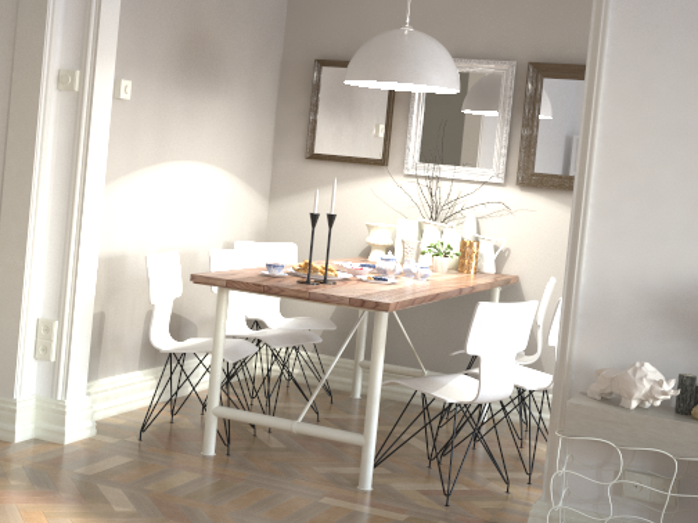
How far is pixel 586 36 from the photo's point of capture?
6299mm

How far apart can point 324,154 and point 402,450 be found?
6.39 feet

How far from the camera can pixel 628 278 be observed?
4174 millimetres

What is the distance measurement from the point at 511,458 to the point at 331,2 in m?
2.71

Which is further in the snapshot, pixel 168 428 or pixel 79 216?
pixel 168 428

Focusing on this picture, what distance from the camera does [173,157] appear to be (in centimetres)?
590

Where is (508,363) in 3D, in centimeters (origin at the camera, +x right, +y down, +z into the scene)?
(61, 39, 488)

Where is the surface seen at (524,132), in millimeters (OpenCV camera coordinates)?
(893, -668, 6395)

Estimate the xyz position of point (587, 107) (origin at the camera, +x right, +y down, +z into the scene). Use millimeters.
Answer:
(797, -521, 4198)

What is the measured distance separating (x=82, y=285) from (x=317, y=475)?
1.23 meters

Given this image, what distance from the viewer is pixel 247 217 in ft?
22.1

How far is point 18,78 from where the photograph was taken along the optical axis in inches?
192

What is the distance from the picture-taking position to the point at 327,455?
5298 millimetres

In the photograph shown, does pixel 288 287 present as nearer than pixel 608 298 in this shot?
No

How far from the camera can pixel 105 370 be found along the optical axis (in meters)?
5.56

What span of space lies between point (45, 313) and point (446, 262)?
2.09m

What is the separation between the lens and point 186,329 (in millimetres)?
6240

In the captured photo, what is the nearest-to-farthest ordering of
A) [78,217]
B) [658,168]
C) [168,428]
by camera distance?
[658,168], [78,217], [168,428]

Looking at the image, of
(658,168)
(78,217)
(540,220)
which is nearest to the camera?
(658,168)

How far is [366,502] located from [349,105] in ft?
9.03

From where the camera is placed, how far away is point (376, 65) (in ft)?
17.8

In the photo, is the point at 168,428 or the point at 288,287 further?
the point at 168,428

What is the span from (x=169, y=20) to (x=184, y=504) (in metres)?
2.42
